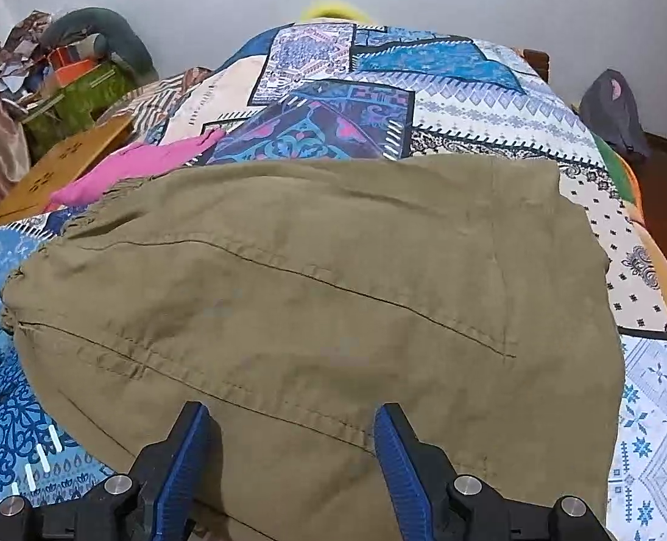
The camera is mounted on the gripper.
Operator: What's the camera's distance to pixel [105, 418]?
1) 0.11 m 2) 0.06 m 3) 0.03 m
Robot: 1)
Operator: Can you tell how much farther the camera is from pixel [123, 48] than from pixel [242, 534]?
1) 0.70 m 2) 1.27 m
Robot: 2)
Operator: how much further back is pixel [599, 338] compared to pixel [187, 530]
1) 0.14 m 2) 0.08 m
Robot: 2)
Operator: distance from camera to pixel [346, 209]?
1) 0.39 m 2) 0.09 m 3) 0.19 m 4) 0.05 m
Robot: 3)
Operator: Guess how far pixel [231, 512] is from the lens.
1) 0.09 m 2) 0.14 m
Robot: 1)
